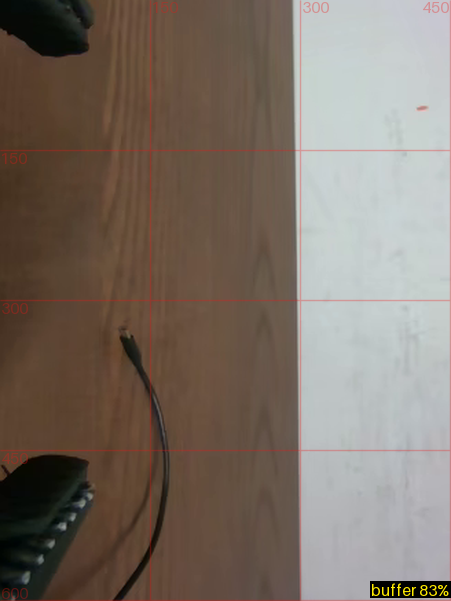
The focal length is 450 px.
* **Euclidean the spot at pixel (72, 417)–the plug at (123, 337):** 67 millimetres
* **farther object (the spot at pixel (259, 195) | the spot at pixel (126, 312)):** the spot at pixel (259, 195)
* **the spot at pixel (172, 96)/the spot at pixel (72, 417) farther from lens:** the spot at pixel (172, 96)
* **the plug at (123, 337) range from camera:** 342 millimetres
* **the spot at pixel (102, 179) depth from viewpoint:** 318 millimetres
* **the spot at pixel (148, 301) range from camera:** 366 millimetres
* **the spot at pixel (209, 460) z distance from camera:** 448 millimetres
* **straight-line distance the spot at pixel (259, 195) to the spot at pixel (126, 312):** 252 millimetres
